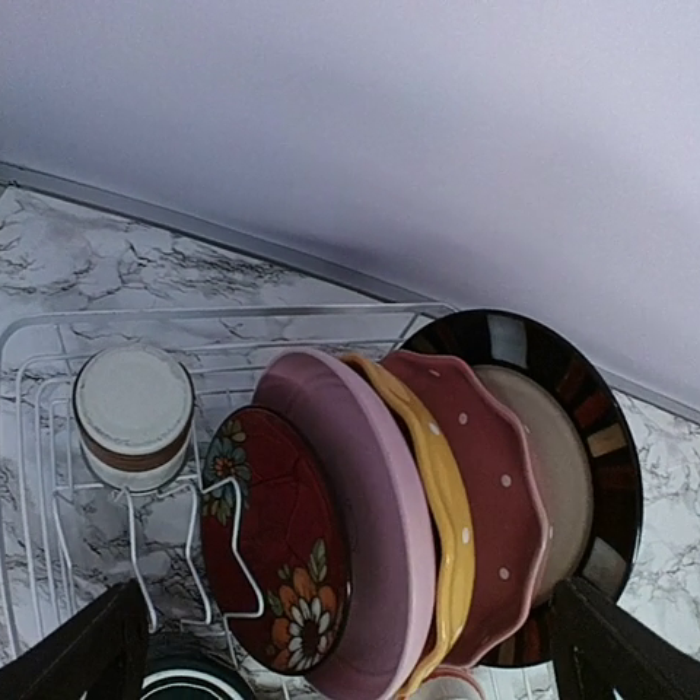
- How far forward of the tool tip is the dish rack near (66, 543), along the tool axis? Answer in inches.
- Approx. 5.9 inches.
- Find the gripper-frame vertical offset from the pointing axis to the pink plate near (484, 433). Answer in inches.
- Down by 1.8 inches.
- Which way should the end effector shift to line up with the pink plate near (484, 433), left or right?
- Right.
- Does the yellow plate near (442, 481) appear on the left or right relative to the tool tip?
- Right.
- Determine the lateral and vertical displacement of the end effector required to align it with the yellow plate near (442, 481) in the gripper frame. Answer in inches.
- Right by 1.5 inches; down by 1.4 inches.
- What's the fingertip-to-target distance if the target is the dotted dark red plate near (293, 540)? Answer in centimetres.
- Approx. 16.9 centimetres.
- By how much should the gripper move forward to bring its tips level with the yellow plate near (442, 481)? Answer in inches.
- Approx. 3.7 inches.
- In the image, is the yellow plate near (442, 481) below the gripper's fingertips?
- No.
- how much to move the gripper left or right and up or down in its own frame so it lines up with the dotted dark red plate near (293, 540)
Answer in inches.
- Left by 1.1 inches; down by 4.2 inches.
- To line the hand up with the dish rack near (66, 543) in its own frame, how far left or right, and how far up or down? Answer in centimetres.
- Left by 19.4 centimetres; down by 14.7 centimetres.
